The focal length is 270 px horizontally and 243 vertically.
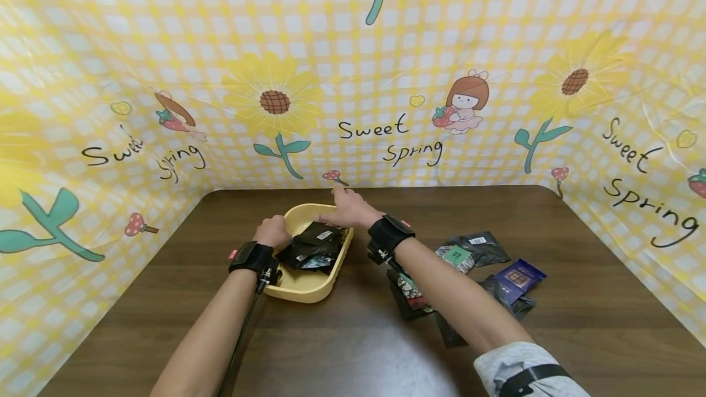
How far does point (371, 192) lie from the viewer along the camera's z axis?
791 millimetres

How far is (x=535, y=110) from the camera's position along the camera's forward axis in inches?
23.64

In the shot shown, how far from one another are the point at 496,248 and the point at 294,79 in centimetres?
56.5

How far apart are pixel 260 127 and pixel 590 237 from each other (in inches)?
30.51

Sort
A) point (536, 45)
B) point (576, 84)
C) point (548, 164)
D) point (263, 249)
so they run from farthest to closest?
point (548, 164), point (576, 84), point (536, 45), point (263, 249)

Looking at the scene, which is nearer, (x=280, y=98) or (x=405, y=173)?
(x=280, y=98)

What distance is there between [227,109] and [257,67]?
118 mm

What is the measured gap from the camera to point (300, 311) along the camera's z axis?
488mm

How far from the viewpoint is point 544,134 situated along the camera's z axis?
653 mm

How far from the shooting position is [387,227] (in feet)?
1.331

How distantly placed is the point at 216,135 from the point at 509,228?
711 mm

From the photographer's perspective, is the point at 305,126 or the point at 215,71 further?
the point at 305,126

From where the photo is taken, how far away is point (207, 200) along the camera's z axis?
2.595 feet

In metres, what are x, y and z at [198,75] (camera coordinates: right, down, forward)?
(-0.297, -0.245, 0.483)

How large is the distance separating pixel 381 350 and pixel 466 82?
0.596m

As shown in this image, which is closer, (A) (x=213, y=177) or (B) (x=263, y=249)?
(B) (x=263, y=249)

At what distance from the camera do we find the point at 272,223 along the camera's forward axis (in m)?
0.530

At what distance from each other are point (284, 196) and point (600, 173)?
2.642ft

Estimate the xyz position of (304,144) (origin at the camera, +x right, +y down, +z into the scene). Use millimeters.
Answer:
(-139, -141, 631)

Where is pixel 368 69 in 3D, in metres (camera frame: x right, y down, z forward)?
(0.008, -0.268, 0.503)

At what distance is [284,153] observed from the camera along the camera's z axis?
0.657 meters

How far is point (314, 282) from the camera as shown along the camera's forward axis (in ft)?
1.732

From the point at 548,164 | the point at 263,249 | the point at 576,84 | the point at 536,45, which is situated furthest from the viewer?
the point at 548,164
